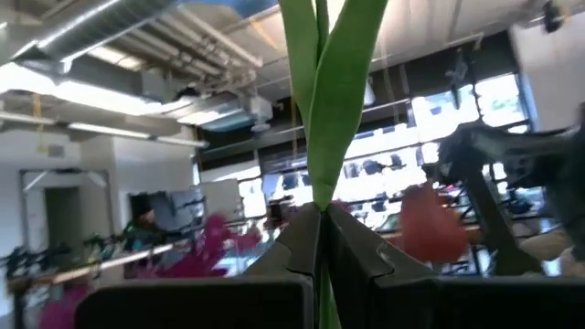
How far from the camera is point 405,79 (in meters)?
4.403

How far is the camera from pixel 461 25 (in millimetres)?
3782

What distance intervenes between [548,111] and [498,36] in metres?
1.273

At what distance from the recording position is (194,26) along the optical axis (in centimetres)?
328.9

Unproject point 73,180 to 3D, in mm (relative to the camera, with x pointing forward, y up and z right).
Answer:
(3746, -169, -2833)

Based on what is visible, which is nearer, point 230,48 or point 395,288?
point 395,288

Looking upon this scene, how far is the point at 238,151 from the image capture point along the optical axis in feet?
15.989

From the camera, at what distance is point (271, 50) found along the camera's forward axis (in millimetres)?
4002

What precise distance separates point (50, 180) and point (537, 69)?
6.013 metres

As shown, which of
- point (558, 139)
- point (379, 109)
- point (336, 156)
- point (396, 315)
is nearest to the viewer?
point (396, 315)

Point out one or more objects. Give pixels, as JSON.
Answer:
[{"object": "green stem", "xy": [322, 119]}]

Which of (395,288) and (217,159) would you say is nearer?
(395,288)

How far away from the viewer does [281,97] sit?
494.1cm

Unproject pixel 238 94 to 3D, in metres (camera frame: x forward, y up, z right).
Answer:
(4.330, 1.063, -0.835)

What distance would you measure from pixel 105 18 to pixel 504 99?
446.1 centimetres

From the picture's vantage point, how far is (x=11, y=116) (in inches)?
129.86

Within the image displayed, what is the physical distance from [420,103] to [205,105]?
3.142m

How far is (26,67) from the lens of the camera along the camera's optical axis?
291.1 centimetres
